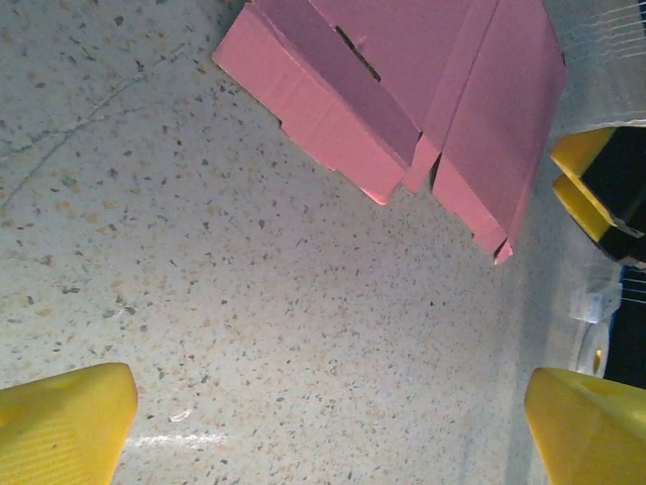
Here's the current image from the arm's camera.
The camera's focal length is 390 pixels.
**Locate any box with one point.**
(404, 81)

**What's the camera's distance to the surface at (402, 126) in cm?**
23.9 cm

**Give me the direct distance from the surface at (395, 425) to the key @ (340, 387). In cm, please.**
I can't find the key in this picture.

